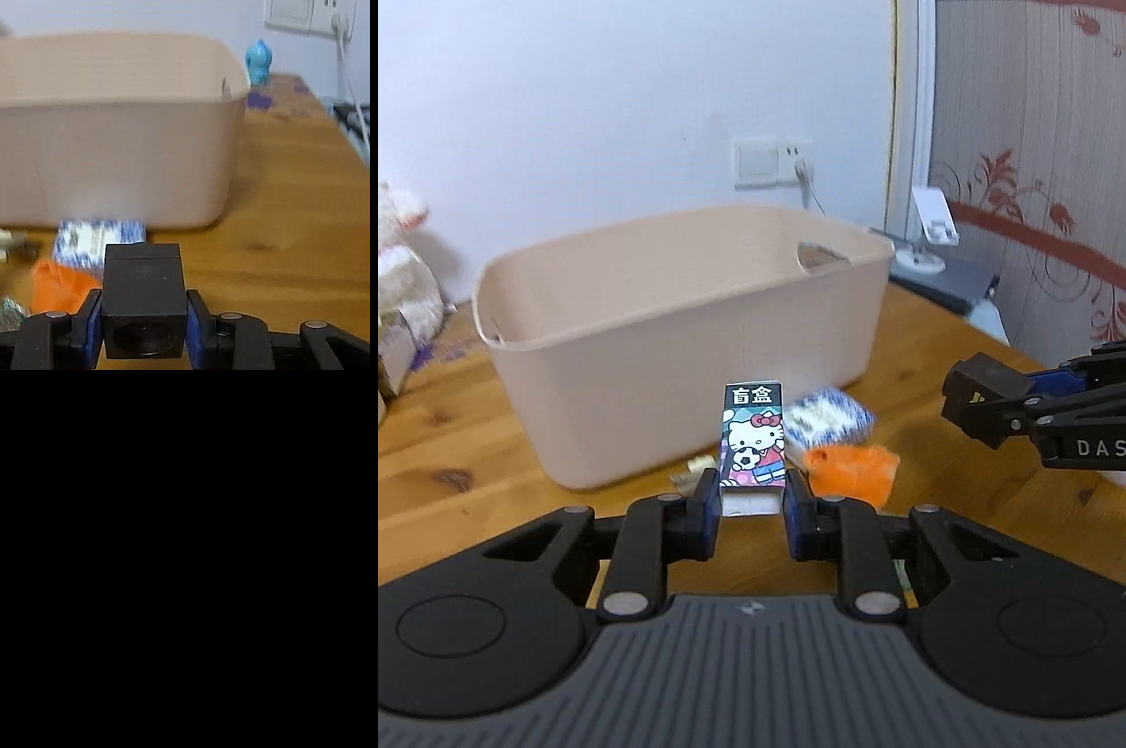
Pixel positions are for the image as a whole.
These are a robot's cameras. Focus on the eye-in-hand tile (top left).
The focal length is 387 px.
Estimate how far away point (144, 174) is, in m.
0.27
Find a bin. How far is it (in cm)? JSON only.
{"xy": [65, 168], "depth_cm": 26.4}
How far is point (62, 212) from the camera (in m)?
0.29
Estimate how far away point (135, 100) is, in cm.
22.9
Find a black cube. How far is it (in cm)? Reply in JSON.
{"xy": [144, 292], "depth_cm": 12.9}
